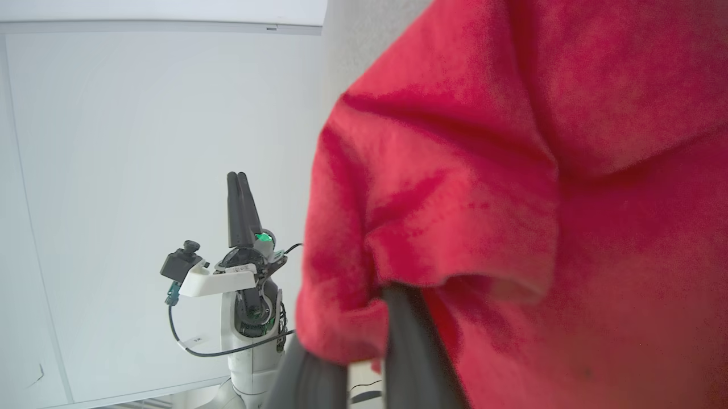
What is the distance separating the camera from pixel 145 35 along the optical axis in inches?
30.19

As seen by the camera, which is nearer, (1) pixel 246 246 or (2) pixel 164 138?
(1) pixel 246 246

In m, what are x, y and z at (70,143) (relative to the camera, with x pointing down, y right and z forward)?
(-0.158, -0.797, 0.717)

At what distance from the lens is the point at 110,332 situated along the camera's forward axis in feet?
2.61

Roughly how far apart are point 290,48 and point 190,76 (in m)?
0.33

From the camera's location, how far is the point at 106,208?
765mm

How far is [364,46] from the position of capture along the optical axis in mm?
304

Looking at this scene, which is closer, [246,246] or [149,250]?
[246,246]

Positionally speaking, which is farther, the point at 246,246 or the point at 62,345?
the point at 62,345

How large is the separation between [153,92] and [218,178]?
30.3 cm

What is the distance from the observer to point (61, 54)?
27.45 inches

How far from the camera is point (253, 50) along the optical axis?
889 mm

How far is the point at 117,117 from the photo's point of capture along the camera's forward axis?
0.75m

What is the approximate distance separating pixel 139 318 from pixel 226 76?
78.8 cm

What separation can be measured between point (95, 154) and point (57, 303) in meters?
0.45

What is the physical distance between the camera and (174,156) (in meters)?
0.80

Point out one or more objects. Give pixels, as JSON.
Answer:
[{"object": "cloth", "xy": [512, 171]}]

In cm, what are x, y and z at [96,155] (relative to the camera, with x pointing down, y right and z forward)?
(-12.8, -73.9, 74.2)
